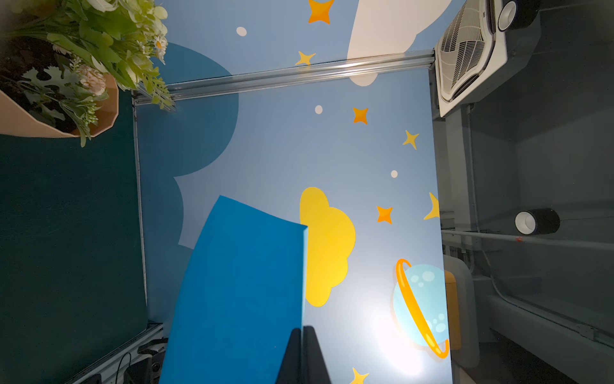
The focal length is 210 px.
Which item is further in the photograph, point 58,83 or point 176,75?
point 176,75

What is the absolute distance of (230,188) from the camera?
0.687m

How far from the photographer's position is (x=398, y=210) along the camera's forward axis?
66.2 centimetres

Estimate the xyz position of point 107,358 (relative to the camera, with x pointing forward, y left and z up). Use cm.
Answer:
(53.8, 49.5, -36.8)

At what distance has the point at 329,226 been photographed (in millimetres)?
672

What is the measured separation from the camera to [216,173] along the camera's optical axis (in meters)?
0.689

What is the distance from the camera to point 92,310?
0.511m

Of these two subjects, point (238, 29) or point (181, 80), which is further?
point (181, 80)

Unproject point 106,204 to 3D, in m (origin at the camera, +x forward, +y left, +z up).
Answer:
(0.561, 0.514, -0.006)

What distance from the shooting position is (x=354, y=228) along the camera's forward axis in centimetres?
66.8

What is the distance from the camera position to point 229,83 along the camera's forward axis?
664 millimetres

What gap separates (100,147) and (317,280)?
682mm

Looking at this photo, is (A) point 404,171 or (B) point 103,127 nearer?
(B) point 103,127

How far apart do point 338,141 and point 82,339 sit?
793 mm

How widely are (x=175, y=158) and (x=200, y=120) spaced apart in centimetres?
14.0

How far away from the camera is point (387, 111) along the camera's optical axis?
0.663m
